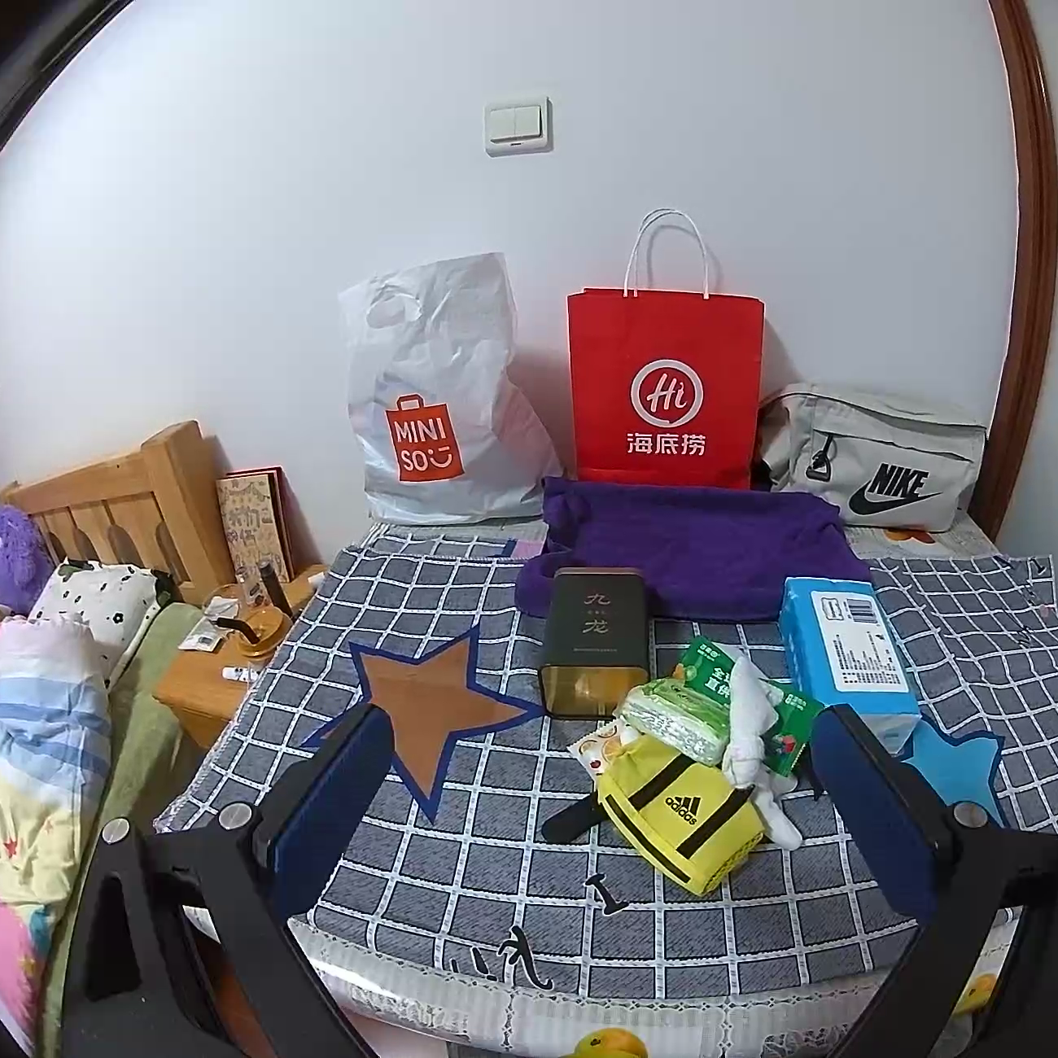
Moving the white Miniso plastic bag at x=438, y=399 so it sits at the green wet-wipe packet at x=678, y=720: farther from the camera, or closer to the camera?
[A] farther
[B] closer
[B] closer
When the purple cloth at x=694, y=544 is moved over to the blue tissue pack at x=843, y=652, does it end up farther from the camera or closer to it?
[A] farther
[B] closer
[B] closer
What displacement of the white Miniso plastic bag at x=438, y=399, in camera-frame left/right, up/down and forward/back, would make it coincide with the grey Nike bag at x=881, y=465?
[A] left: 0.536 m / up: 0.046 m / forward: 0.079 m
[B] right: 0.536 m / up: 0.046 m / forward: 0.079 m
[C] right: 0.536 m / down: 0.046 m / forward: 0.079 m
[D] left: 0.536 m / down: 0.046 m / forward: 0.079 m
[C] right: 0.536 m / down: 0.046 m / forward: 0.079 m
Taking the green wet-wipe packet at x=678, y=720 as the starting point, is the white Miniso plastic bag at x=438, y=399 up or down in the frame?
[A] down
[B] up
[B] up
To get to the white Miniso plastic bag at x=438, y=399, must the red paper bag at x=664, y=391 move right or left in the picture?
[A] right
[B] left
[B] left
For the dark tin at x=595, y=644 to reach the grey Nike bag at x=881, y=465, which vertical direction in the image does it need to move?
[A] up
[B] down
[A] up
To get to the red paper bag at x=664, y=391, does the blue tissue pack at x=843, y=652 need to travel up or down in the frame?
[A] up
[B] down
[A] up
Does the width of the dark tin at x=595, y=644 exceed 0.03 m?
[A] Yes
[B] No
[A] Yes
